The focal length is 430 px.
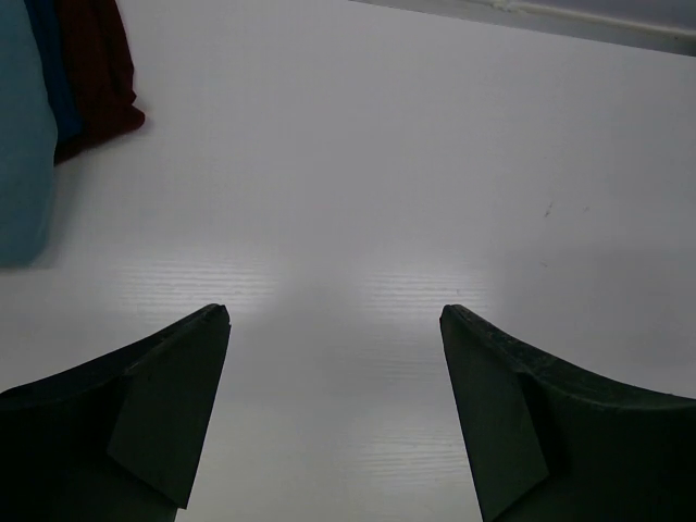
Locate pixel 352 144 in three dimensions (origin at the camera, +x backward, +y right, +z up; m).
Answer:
(-0.390, 0.002, 0.113)

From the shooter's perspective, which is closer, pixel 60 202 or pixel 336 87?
pixel 60 202

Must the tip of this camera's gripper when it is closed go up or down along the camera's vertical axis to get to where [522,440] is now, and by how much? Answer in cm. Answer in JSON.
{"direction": "down", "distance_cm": 1.9}

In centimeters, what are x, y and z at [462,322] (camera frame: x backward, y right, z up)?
(-13.1, 3.4, -1.7)

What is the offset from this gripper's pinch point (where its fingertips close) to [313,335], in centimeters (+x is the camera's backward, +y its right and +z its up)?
(-22.0, -2.6, -4.3)

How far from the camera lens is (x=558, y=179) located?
1.383 ft

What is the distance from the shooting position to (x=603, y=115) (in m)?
0.44

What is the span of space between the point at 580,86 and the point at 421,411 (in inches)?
14.39

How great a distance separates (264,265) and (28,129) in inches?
7.56

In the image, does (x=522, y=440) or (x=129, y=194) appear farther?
(x=129, y=194)

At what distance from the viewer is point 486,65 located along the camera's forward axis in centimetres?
42.0

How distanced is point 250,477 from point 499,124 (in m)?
0.40

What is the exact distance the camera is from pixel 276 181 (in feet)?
1.23

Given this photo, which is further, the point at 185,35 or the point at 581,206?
the point at 581,206

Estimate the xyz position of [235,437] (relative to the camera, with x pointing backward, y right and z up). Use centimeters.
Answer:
(-35.2, -9.6, -14.2)

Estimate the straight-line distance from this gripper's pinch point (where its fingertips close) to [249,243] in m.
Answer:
0.23

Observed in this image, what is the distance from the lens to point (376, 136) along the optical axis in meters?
0.39

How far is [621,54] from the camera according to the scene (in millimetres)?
448

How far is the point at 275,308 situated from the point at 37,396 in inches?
11.62

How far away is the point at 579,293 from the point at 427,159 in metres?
0.20

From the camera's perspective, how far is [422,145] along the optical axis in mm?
401

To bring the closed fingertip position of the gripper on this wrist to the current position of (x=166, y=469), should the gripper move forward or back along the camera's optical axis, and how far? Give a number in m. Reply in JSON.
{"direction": "back", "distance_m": 0.046}

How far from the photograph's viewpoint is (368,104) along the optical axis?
15.58 inches

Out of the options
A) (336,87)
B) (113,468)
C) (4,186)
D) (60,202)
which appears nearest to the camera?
(113,468)

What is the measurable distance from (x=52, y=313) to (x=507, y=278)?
15.52 inches

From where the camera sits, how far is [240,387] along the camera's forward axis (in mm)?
356

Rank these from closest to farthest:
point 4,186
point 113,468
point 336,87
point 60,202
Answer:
point 113,468 < point 4,186 < point 60,202 < point 336,87
